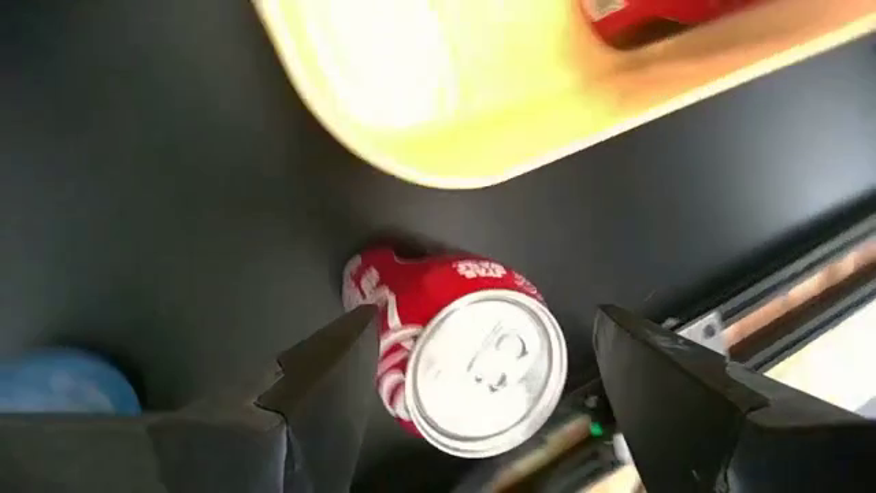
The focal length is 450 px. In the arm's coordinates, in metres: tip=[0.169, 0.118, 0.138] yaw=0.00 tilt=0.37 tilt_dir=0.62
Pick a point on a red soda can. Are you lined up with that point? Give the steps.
Red soda can: pixel (479, 359)
Going straight down, the gripper lands at: (431, 284)
Gap right in the picture ≈ 0.014 m
Gap up in the picture ≈ -0.025 m
Picture right, in the arm's axes = (cos(yaw), sin(yaw)) = (cos(0.00), sin(0.00)) = (1.000, 0.000)
Picture up, in the arm's axes = (-sin(yaw), cos(yaw)) = (0.000, 1.000)
Move = gap right · picture right + gap up · picture up = 0.014 · (1.000, 0.000) + (-0.025) · (0.000, 1.000) = (0.014, -0.025) m
New position = tip + move = (0.169, 0.118) + (0.014, -0.025) = (0.183, 0.093) m
Length of the move = √(0.014² + (-0.025)²) = 0.029 m
Lined up (within 0.02 m)? 0.029 ≥ 0.02, so no
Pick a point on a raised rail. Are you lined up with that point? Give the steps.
Raised rail: pixel (808, 295)
Going straight down, the gripper lands at: (431, 284)
Gap right in the picture ≈ 0.346 m
Gap up in the picture ≈ -0.053 m
Picture right, in the arm's axes = (cos(yaw), sin(yaw)) = (cos(0.00), sin(0.00)) = (1.000, 0.000)
Picture up, in the arm's axes = (-sin(yaw), cos(yaw)) = (0.000, 1.000)
Move = gap right · picture right + gap up · picture up = 0.346 · (1.000, 0.000) + (-0.053) · (0.000, 1.000) = (0.346, -0.053) m
New position = tip + move = (0.169, 0.118) + (0.346, -0.053) = (0.515, 0.065) m
Length of the move = √(0.346² + (-0.053)²) = 0.350 m
Lined up (within 0.02 m)? 0.350 ≥ 0.02, so no
